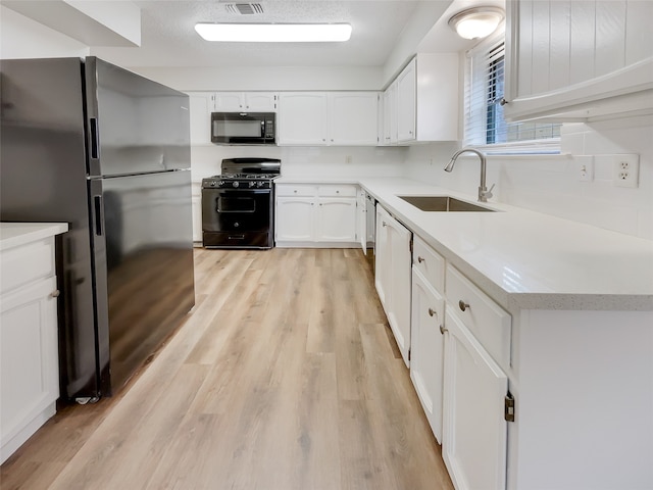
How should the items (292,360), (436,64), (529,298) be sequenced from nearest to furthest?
(529,298) → (292,360) → (436,64)

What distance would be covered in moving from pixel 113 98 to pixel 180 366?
1345mm

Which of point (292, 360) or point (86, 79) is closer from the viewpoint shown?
point (86, 79)

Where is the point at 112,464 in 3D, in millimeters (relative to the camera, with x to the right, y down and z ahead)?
(-744, 765, 1691)

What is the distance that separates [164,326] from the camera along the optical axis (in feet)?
9.29

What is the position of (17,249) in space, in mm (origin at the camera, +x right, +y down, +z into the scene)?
(-1105, 16, 1739)

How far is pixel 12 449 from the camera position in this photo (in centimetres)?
175

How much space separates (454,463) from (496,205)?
153 centimetres

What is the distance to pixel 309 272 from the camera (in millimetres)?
4707

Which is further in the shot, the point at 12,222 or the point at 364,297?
the point at 364,297

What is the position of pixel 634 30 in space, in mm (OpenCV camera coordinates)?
(648, -452, 1023)

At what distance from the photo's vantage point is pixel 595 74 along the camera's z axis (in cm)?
116

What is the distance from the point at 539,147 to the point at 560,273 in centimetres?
150

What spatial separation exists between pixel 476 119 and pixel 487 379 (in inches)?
108

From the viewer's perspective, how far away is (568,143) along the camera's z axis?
6.35 feet

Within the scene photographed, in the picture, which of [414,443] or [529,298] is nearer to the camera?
[529,298]

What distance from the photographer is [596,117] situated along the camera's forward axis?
1.71 m

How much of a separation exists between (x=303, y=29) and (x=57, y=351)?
326 centimetres

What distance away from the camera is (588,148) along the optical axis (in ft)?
5.90

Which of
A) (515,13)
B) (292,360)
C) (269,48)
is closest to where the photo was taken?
(515,13)

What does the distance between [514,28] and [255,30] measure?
10.1 feet

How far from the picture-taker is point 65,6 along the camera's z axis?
268 centimetres

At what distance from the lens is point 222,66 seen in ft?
19.4
